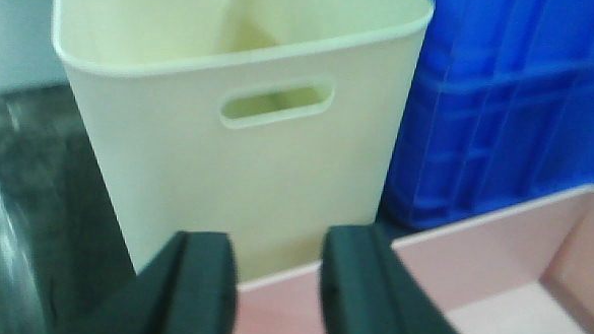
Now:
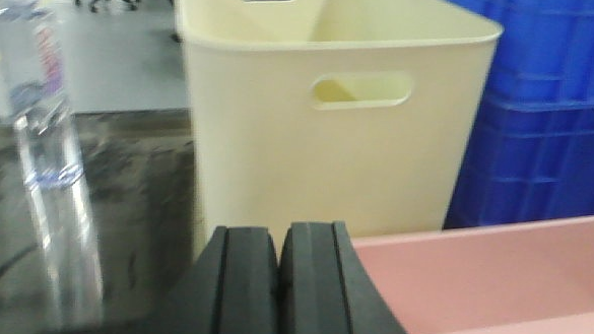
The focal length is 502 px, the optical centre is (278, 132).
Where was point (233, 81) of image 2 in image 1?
[122, 109]
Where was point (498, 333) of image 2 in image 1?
hidden
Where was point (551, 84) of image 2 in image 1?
[486, 60]
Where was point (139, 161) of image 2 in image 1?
[55, 152]
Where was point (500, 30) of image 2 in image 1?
[432, 10]
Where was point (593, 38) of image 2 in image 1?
[533, 2]
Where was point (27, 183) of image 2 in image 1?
out of view
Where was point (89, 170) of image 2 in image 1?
[0, 165]
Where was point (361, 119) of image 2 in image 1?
[282, 127]
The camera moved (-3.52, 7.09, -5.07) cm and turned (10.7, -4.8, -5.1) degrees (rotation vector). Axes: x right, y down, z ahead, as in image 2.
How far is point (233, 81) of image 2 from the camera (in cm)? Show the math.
Match in image 1: (122, 109)
Lens distortion: small
Without the rotation = (122, 109) rotated by (-10.7, 4.8, 5.1) degrees = (165, 191)
Parallax in y = 191 - 81 = 110 px
Pixels from centre = 191 - 132 = 59 px
Depth = (focal length * move down - pixels from centre * move ahead) / parallax = (502 * 7.09 - 59 * (-5.07)) / 110 = (3559.18 - (-299.13)) / 110 = 3858.31 / 110 = 35.1 cm
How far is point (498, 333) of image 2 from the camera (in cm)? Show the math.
Match in image 1: hidden, so can't triangulate
Depth by eye ≈ 41.2 cm
